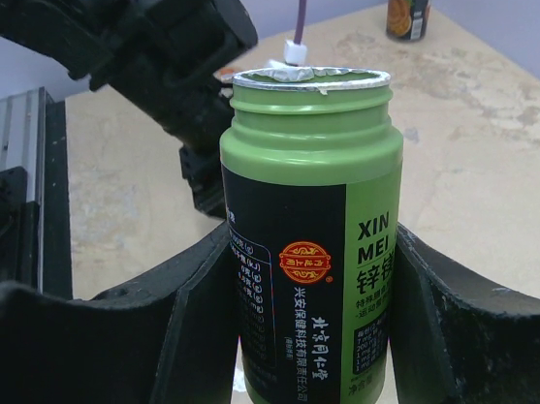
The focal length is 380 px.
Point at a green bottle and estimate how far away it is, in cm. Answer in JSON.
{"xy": [311, 146], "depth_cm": 8.4}
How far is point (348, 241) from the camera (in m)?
0.092
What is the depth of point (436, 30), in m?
0.705
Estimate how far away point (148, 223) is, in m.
0.463
